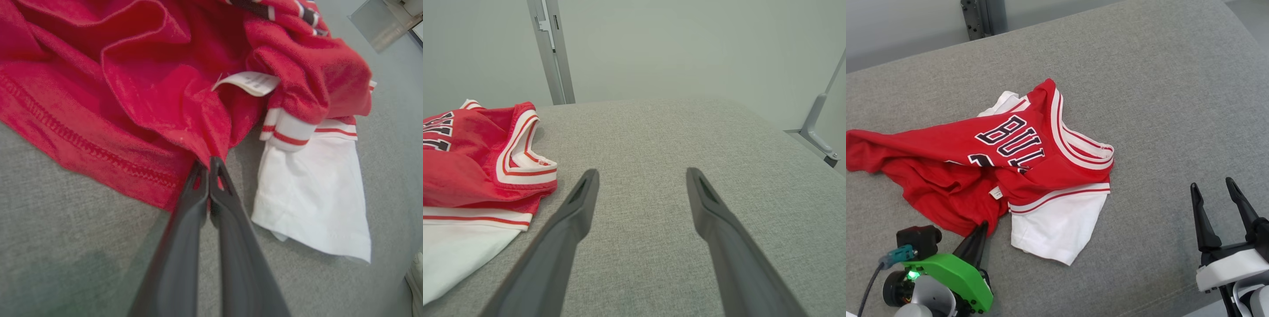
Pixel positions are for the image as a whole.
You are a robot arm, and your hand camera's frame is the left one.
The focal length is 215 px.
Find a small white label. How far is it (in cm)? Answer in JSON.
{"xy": [248, 82], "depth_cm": 10.7}
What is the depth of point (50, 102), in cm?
9.9
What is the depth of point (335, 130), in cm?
19.1
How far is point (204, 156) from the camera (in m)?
0.101
